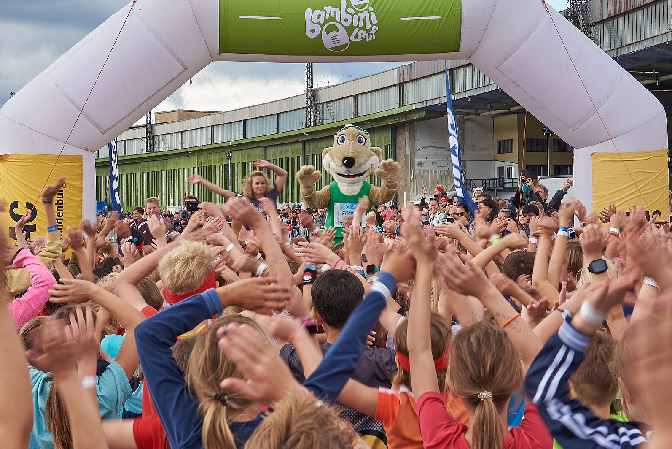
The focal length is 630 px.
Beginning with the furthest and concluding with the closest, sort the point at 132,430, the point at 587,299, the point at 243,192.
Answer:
the point at 243,192
the point at 132,430
the point at 587,299

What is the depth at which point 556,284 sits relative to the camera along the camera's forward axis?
12.6 ft

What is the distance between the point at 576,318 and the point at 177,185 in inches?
1775

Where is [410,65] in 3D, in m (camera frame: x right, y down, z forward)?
(3.47, -7.43, 29.50)

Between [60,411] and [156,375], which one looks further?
[60,411]

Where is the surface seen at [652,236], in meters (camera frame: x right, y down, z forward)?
(0.85, 0.03, 1.69)

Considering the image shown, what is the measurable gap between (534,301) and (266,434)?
194cm

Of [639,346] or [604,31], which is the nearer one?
[639,346]

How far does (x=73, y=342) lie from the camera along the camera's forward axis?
1449 mm

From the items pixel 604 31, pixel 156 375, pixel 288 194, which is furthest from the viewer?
pixel 288 194

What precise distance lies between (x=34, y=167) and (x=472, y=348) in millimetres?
7668

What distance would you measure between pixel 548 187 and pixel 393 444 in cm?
1570

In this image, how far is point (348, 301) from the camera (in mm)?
2662

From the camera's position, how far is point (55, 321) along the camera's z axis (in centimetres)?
142

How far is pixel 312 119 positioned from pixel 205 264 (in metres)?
34.0

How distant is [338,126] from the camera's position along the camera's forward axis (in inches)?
1274

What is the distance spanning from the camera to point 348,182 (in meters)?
9.39

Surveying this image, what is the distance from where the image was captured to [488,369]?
1.89 metres

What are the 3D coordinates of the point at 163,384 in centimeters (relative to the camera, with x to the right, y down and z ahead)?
(-46, 43, 170)

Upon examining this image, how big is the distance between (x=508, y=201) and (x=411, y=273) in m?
26.4

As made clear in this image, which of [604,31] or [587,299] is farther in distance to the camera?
[604,31]

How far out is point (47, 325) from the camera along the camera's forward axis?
1.43m

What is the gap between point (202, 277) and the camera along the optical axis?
9.35 ft
